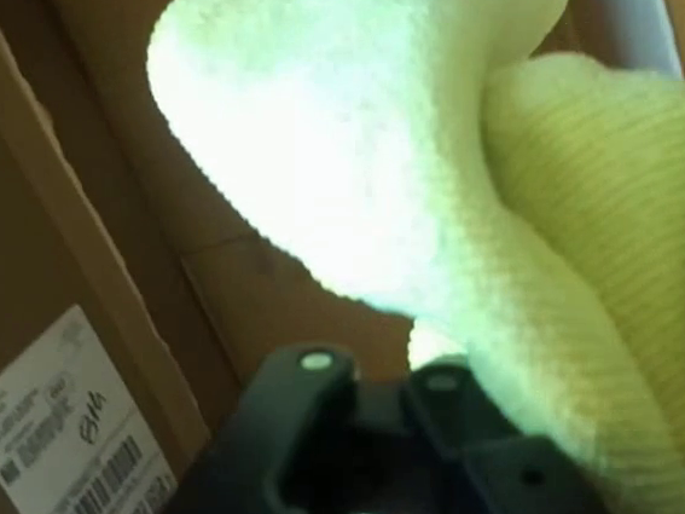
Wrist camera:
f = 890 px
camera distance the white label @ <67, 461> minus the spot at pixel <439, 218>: 36.4cm
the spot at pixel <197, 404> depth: 60.6cm
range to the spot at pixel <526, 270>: 11.7cm
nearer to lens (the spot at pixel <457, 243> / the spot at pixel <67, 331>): The spot at pixel <457, 243>
